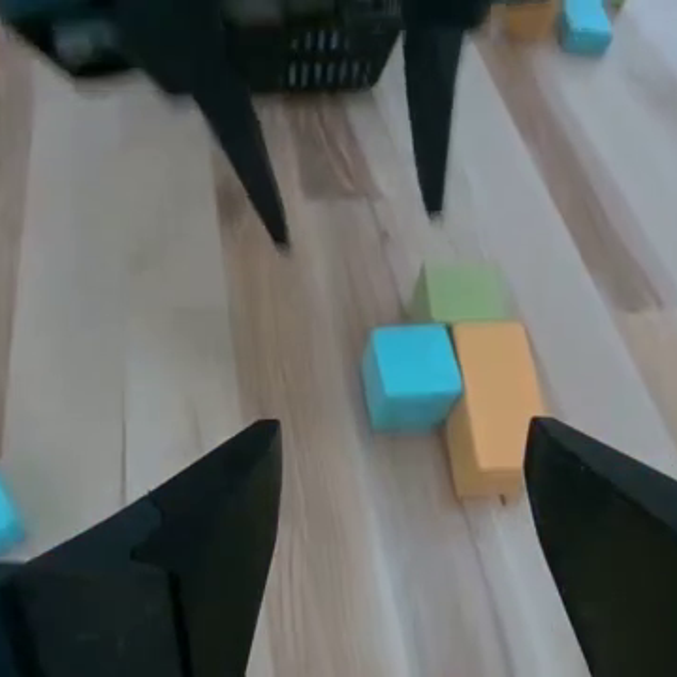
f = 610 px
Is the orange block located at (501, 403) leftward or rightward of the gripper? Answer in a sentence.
Relative to the end effector, the orange block located at (501, 403) falls on the right.
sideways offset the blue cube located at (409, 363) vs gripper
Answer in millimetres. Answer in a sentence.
In the left-right direction, the blue cube located at (409, 363) is displaced from the claw by 11 millimetres right.
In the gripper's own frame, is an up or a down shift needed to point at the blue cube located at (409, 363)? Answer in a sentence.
For pointing at the blue cube located at (409, 363), the required vertical shift in the end effector's frame is down.
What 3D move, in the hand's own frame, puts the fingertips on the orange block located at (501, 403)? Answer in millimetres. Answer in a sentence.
Using the gripper's own axes, the move from the fingertips to the orange block located at (501, 403) is 44 millimetres right, 42 millimetres down and 104 millimetres forward.
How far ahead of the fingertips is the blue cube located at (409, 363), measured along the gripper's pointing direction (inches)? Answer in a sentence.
To be level with the blue cube located at (409, 363), the gripper must still advance 4.4 inches.
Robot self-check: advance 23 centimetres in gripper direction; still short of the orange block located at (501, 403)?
no
